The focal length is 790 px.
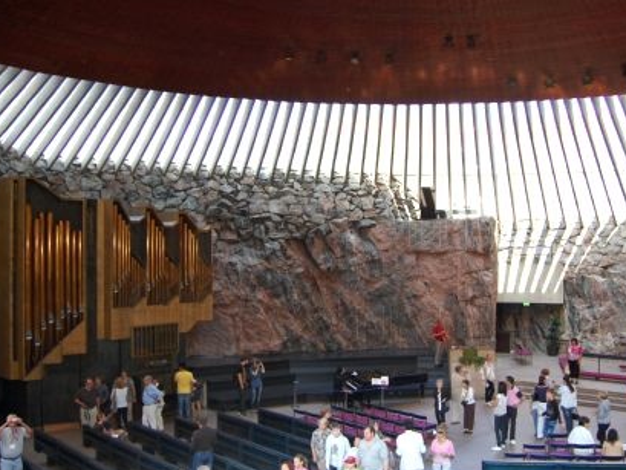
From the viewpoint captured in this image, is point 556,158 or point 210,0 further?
point 556,158

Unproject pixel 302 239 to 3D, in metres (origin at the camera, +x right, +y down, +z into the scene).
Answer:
(-0.27, 0.12, 20.80)

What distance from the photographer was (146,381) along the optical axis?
13.0 m

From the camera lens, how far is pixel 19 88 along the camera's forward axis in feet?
54.9

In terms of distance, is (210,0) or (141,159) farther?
(141,159)

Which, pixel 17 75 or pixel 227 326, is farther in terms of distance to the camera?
pixel 227 326

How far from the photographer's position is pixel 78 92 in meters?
17.8

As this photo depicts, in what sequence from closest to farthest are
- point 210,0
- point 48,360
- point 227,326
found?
point 210,0, point 48,360, point 227,326

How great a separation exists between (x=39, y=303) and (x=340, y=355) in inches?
312

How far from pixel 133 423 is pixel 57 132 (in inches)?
349

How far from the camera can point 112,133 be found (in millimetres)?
20056

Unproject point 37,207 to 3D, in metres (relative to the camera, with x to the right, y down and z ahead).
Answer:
(-4.50, -0.46, 13.34)

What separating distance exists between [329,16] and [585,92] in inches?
260

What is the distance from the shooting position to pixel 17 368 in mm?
12880

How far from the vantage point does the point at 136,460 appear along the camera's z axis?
994 cm

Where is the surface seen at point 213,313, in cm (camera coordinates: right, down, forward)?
(-242, 190, 1967)

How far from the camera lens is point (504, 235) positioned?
79.7ft

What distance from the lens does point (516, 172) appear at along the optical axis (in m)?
22.8

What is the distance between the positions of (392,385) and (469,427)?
10.5 ft

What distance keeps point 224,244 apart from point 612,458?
12.8 metres

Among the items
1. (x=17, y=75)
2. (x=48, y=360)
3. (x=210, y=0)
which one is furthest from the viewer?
(x=17, y=75)

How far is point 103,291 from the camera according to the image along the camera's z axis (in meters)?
14.5

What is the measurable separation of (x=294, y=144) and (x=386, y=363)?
6652 mm
